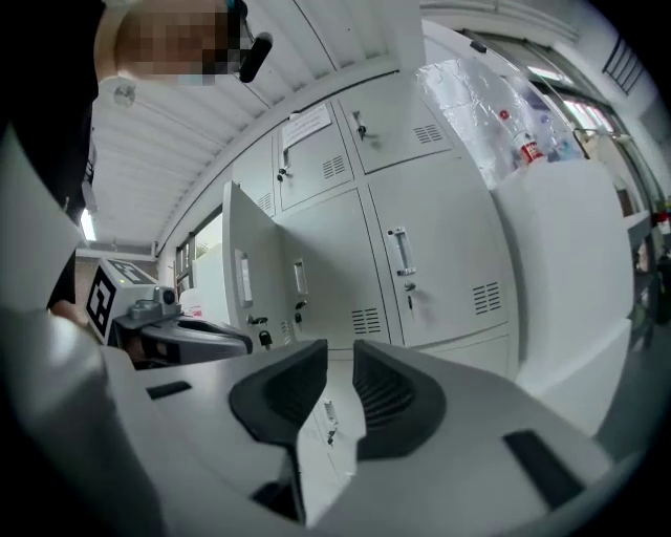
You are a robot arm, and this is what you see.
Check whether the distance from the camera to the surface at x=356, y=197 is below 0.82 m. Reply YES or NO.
YES
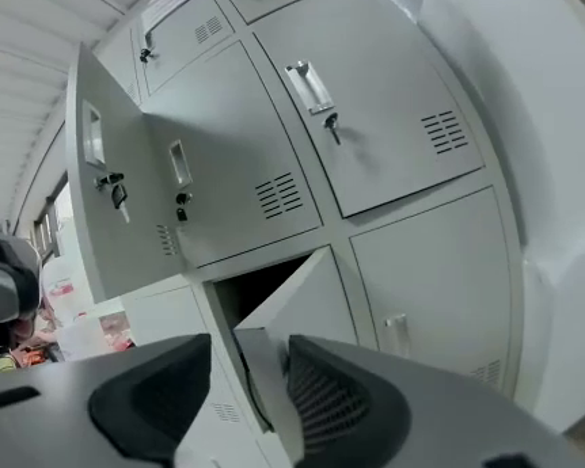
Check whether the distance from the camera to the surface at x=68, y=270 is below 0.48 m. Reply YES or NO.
NO
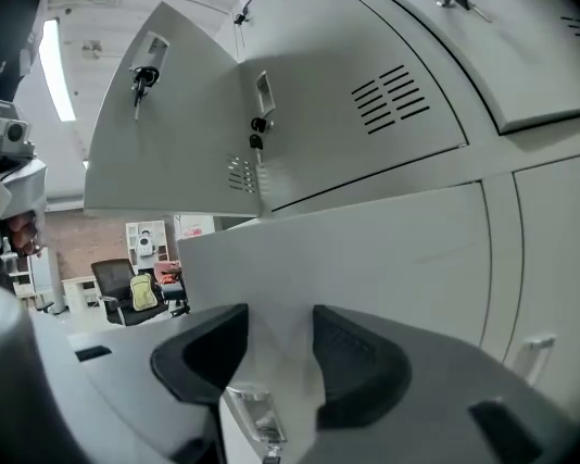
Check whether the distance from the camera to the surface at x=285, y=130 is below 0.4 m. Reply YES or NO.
YES
